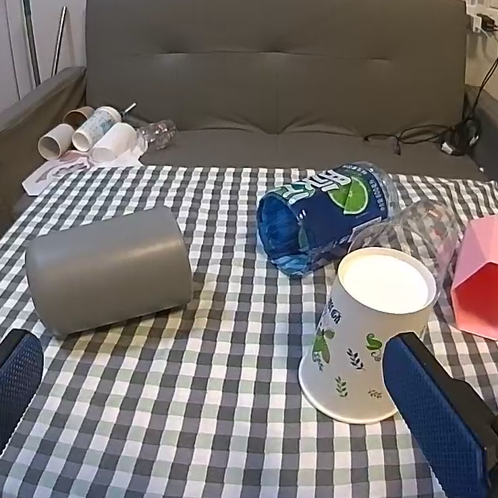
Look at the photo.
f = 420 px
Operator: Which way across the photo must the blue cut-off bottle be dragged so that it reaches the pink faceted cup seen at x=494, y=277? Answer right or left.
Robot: right
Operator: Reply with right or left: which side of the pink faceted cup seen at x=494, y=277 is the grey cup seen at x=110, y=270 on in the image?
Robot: left
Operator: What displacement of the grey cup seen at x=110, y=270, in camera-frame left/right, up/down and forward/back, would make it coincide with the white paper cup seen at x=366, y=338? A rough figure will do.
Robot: right 14 cm, then down 2 cm, then back 7 cm
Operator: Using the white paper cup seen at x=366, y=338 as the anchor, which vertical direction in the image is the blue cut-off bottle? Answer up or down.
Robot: up
